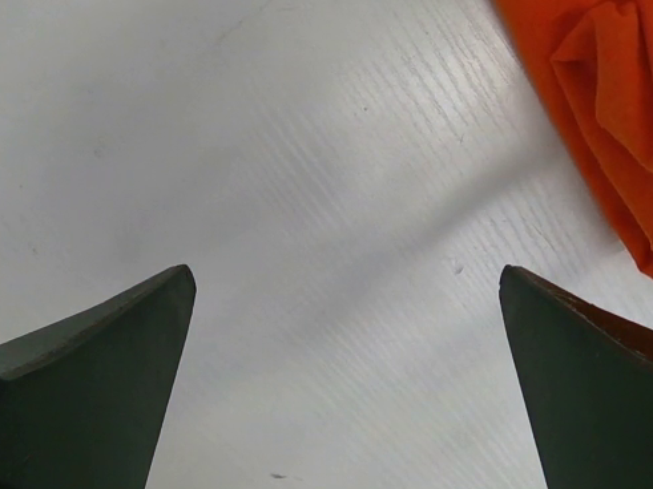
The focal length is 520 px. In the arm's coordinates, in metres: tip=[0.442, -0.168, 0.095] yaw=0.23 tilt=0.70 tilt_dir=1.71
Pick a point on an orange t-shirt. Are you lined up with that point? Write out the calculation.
Orange t-shirt: at (647, 64)
Where the gripper would land, going straight down: (332, 223)
Offset right in the picture ≈ 0.104 m
Offset up in the picture ≈ 0.063 m
Picture right, in the arm's axes = (cos(yaw), sin(yaw)) = (cos(0.23), sin(0.23)) = (0.974, 0.228)
Picture up, in the arm's axes = (-sin(yaw), cos(yaw)) = (-0.228, 0.974)
Move = offset right * picture right + offset up * picture up = 0.104 * (0.974, 0.228) + 0.063 * (-0.228, 0.974) = (0.087, 0.085) m
New position = tip + move = (0.442, -0.168) + (0.087, 0.085) = (0.529, -0.083) m
Distance to move = sqrt(0.087^2 + 0.085^2) = 0.122 m
Lined up (within 0.02 m)? 0.122 >= 0.02, so no
